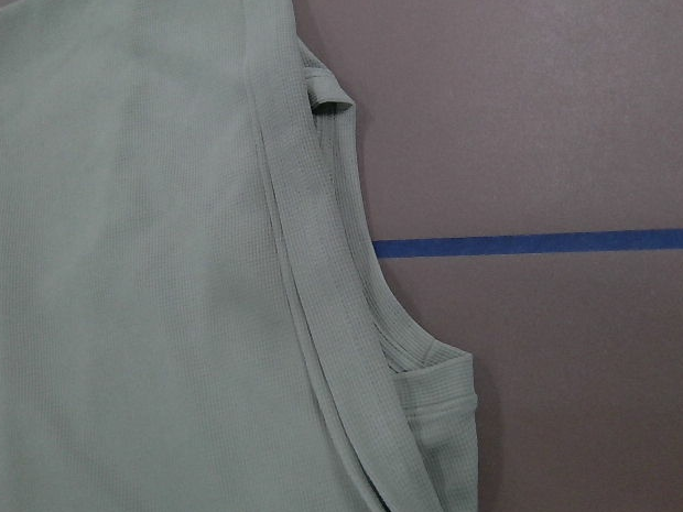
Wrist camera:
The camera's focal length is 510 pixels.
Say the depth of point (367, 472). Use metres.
roughly 0.252 metres

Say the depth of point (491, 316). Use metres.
roughly 0.260 metres

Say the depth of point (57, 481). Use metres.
roughly 0.302 metres

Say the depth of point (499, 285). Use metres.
roughly 0.262 metres

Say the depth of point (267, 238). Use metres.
roughly 0.295 metres

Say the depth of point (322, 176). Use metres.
roughly 0.291 metres

